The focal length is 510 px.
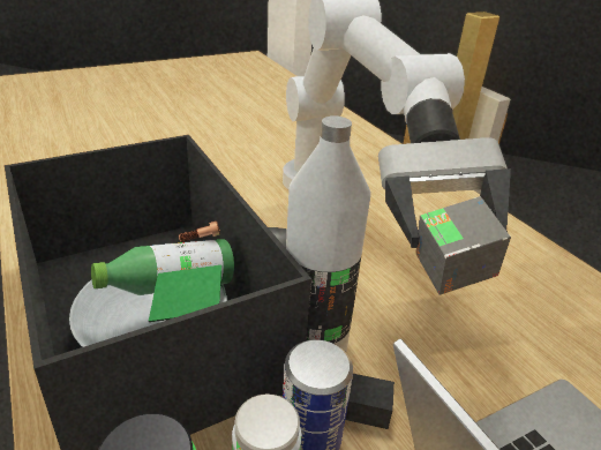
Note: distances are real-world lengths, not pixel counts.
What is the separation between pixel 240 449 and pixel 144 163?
471 millimetres

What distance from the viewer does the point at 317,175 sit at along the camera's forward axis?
51.3cm

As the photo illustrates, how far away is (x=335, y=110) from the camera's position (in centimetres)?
90.7

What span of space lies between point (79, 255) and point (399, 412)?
52.6cm

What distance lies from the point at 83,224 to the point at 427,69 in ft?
1.806

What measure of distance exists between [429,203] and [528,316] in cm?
30.7

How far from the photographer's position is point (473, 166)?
1.922 feet

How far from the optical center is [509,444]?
0.561m

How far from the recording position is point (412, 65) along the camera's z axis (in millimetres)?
673

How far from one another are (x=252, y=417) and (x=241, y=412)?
0.010 metres

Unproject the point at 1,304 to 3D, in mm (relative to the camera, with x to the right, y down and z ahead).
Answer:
(-1096, 289, 1858)

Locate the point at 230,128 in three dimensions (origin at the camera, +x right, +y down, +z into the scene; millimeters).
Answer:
(-170, -234, 1224)

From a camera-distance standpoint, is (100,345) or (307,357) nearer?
(100,345)

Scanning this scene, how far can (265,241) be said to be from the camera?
1.944 ft

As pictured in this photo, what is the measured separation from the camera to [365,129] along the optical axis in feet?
4.139

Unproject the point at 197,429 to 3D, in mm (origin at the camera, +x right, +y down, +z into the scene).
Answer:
(-112, 222, 562)

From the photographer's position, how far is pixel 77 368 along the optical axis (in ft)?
1.423

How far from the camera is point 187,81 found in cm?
148.5

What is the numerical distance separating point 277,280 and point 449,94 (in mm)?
348
